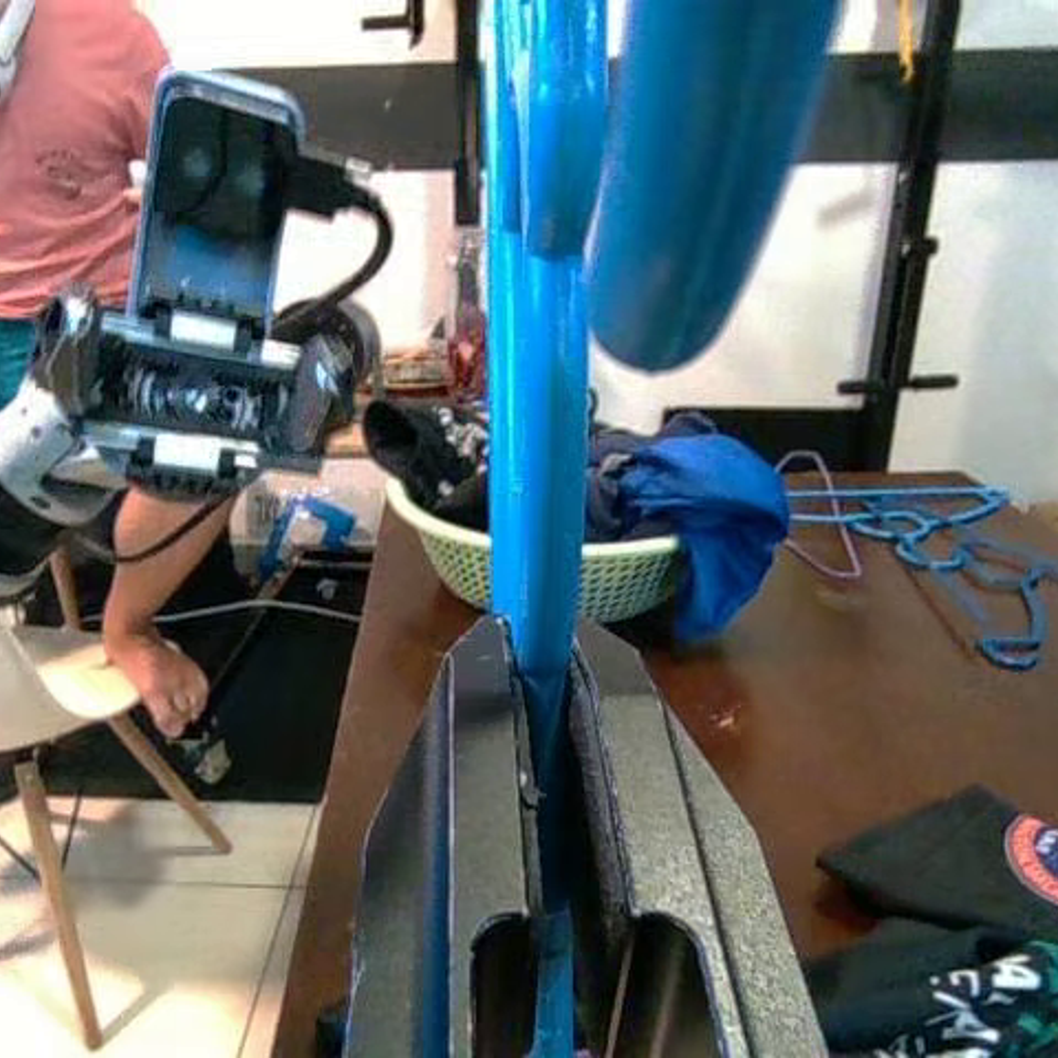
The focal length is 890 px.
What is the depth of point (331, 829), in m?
0.421
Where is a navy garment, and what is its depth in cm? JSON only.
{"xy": [706, 490], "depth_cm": 62.1}
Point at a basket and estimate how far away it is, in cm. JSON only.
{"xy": [627, 578], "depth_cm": 62.2}
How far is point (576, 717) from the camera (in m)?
0.086
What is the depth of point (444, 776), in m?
0.077
